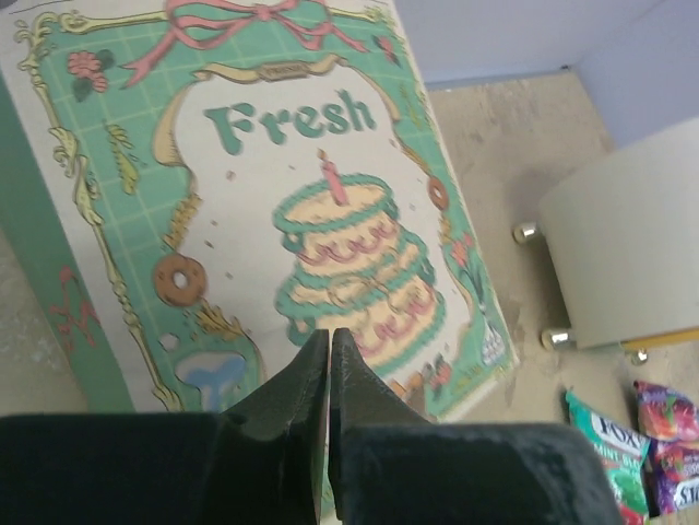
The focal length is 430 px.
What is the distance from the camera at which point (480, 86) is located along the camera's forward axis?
57.4 cm

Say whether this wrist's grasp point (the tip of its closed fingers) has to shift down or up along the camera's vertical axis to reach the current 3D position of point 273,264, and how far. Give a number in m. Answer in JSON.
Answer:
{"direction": "up", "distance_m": 0.026}

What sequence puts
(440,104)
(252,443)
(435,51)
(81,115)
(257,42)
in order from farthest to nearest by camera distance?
(440,104) → (435,51) → (257,42) → (81,115) → (252,443)

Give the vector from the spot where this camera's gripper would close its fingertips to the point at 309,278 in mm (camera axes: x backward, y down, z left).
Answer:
(-31, -20, 11)

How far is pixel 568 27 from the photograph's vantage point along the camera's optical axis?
0.59 m

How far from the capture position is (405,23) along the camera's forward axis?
37.6 cm

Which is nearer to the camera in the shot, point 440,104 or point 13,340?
point 13,340

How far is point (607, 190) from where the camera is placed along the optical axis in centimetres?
38.9

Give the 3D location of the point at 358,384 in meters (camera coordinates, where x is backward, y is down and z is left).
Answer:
(-0.093, 0.026, -0.001)

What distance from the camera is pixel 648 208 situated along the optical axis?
0.36m

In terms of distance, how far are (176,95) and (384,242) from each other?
11.0cm

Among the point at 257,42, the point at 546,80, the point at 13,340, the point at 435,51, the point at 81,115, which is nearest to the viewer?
the point at 81,115

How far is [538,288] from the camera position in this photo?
0.50 m

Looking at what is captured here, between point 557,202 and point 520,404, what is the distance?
21.0cm

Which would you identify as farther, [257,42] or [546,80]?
[546,80]

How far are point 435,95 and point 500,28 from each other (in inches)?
4.07

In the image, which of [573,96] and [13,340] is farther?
[573,96]

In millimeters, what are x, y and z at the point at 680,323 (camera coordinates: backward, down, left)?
(-335, 45, -261)

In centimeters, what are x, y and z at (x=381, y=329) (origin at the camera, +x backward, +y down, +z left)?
(-19.7, 2.9, -1.2)

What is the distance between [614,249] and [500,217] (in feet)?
0.47

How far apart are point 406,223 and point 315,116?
0.07m

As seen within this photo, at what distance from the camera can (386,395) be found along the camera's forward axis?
0.09m

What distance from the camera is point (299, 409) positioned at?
80mm

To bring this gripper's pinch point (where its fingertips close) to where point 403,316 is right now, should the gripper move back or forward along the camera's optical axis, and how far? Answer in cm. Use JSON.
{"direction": "forward", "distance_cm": 5.7}

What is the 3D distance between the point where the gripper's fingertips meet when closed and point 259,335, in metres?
0.03

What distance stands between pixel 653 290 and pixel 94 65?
1.355 ft

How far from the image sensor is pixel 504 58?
57.9 cm
